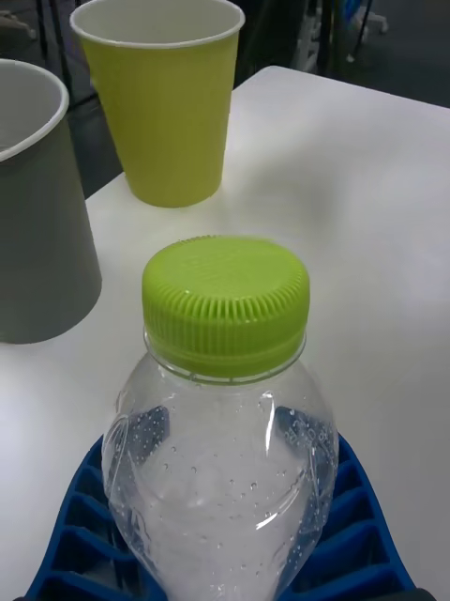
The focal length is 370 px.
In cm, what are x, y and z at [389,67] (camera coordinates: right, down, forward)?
(128.2, -181.6, 281.8)

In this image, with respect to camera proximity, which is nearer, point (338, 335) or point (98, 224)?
point (338, 335)

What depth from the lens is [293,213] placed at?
0.57 metres

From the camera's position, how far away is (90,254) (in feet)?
1.36

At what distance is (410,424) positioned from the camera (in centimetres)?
37.4

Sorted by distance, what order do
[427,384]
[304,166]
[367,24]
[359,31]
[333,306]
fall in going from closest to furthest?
[427,384] → [333,306] → [304,166] → [359,31] → [367,24]

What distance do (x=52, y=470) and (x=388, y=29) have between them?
426.5cm

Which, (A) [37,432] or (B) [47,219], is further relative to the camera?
(A) [37,432]

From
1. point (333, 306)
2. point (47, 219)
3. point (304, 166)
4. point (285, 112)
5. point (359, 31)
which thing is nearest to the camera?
point (47, 219)

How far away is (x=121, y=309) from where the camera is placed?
17.89 inches

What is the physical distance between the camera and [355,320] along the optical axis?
452 mm

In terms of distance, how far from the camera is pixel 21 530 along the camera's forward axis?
312mm

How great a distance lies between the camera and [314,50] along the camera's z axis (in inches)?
88.67

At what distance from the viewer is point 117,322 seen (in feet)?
1.45

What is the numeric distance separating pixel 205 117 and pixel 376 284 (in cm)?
31.1

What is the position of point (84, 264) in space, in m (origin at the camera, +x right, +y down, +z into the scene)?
(-0.153, -0.042, 0.406)

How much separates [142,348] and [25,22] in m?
4.11

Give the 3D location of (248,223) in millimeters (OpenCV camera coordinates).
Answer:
(39, -120, 559)

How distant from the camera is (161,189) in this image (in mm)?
542

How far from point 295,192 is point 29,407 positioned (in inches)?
19.14

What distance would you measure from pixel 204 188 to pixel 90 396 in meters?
0.35

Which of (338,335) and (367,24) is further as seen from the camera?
(367,24)

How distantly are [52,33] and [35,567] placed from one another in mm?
3758
